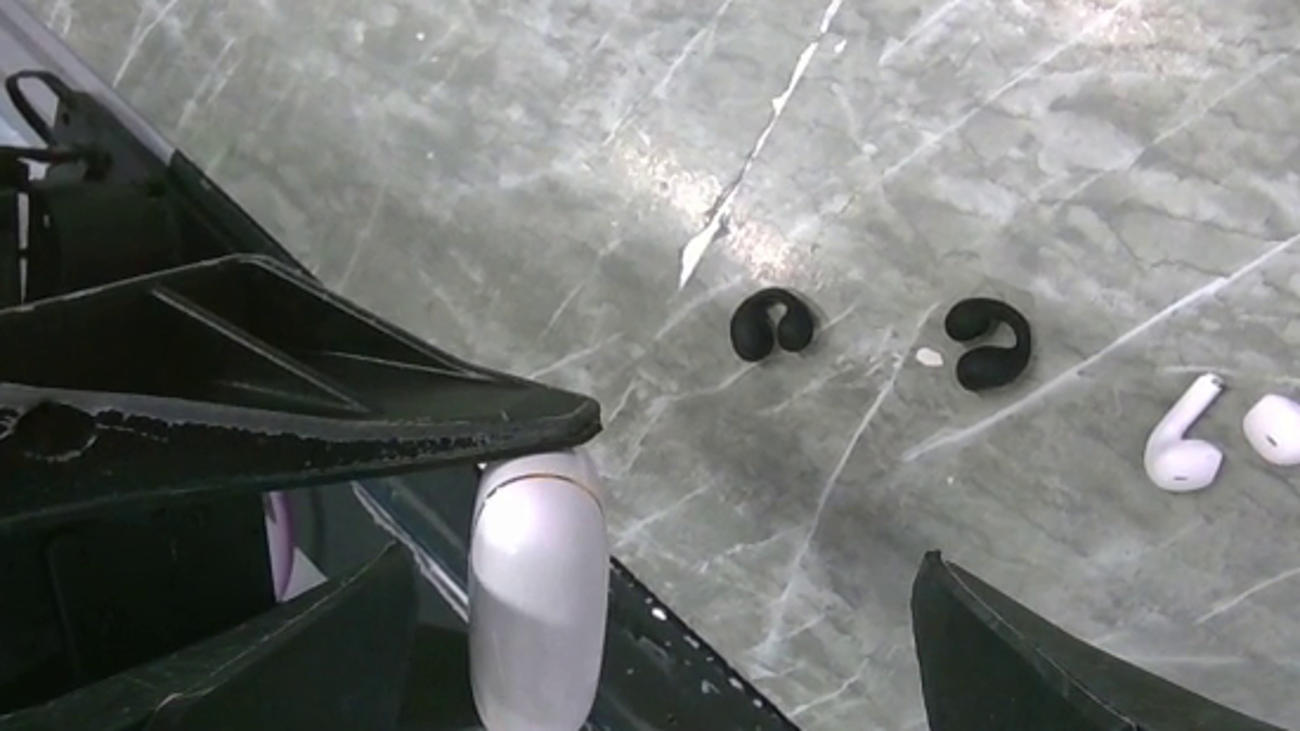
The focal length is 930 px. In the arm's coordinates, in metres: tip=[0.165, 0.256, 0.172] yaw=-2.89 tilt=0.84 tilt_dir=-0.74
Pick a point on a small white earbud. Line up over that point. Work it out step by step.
Small white earbud: at (1287, 434)
Going straight down, the gripper lands at: (956, 436)
Gap right in the picture ~ 0.085 m
Gap up in the picture ~ 0.010 m
Picture right, in the arm's axes = (cos(yaw), sin(yaw)) = (cos(-2.89), sin(-2.89)) = (-0.969, -0.249)
Picture up, in the arm's axes = (-sin(yaw), cos(yaw)) = (0.249, -0.969)
Move = gap right * picture right + gap up * picture up = 0.085 * (-0.969, -0.249) + 0.010 * (0.249, -0.969) = (-0.080, -0.031) m
Goal = tip + move = (0.165, 0.256) + (-0.080, -0.031) = (0.085, 0.225) m
Distance to move = sqrt((-0.080)**2 + (-0.031)**2) = 0.086 m
Lined up already (within 0.02 m)? 0.086 >= 0.02, so no
